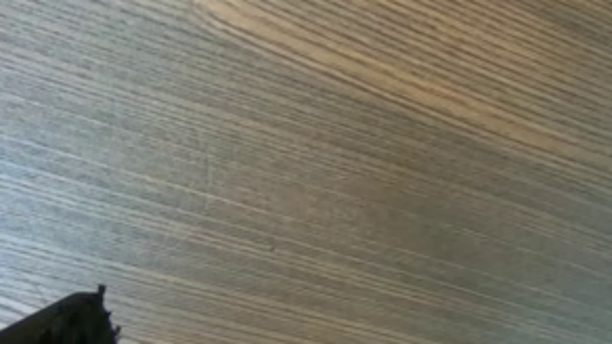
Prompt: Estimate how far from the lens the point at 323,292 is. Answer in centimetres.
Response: 27.0

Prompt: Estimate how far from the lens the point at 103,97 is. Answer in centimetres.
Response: 24.7

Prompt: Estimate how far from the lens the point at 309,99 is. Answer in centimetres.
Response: 24.2

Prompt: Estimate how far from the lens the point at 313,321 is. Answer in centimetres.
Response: 27.5

